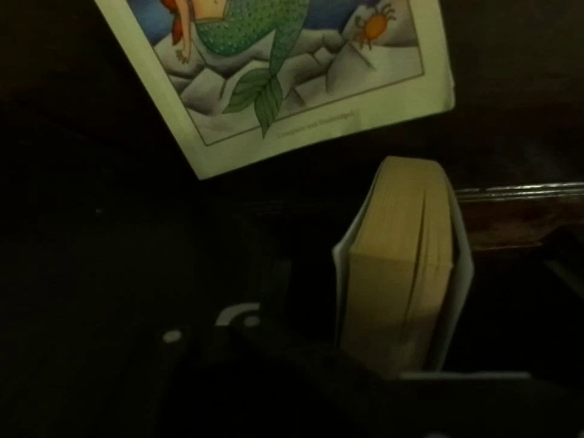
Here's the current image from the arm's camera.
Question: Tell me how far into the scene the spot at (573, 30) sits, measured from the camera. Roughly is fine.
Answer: About 20 centimeters

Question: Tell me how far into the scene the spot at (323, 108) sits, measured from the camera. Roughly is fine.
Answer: About 19 centimeters

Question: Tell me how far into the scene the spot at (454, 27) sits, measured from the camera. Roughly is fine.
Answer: About 20 centimeters

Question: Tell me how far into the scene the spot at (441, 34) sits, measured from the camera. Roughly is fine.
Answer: About 16 centimeters

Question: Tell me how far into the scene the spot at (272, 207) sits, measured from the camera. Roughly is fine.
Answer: About 24 centimeters

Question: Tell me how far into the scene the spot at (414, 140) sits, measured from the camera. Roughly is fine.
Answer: About 22 centimeters

